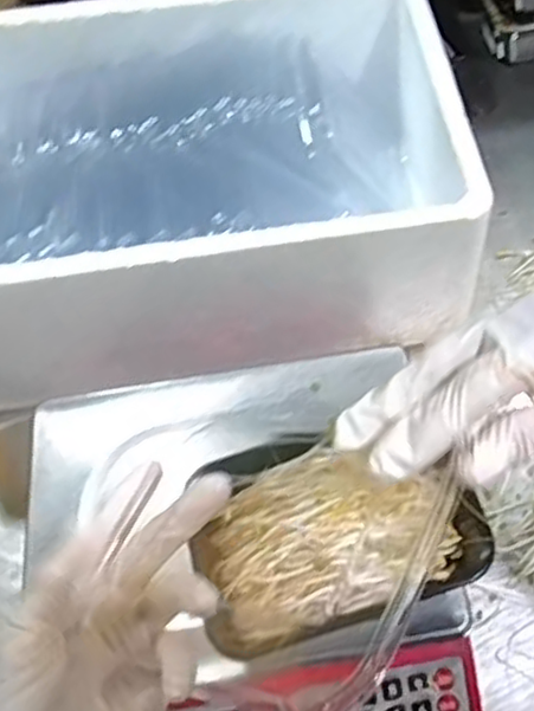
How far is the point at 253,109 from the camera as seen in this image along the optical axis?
0.699 metres

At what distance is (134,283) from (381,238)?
20.0 cm

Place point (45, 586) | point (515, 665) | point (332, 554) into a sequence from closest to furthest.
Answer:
point (45, 586) < point (332, 554) < point (515, 665)

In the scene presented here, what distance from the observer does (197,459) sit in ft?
2.026

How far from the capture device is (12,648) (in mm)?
343

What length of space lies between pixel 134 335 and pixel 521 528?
36.4 cm

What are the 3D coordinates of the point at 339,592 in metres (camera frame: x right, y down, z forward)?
(0.045, 0.141, 0.485)

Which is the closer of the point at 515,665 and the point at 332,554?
the point at 332,554

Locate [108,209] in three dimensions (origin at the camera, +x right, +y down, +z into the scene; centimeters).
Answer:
(-12.9, -12.1, 65.2)

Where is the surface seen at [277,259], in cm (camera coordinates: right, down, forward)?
(0.9, -7.7, 62.4)

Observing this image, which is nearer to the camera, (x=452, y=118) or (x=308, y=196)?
(x=452, y=118)

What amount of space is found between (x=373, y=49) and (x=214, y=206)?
0.852ft

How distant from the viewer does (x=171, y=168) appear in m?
0.679

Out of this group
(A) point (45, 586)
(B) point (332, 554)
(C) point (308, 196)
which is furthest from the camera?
(C) point (308, 196)

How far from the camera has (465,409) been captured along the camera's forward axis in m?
0.289

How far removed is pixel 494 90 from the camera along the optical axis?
2.956ft

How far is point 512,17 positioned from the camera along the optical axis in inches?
33.99

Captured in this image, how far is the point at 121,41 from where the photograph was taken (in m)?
0.742

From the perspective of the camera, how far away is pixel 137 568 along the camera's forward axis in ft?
1.290

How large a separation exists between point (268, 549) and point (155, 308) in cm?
24.4

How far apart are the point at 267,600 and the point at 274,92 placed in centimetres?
42.9

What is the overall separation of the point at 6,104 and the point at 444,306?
0.456m

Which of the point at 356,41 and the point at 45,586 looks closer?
the point at 45,586
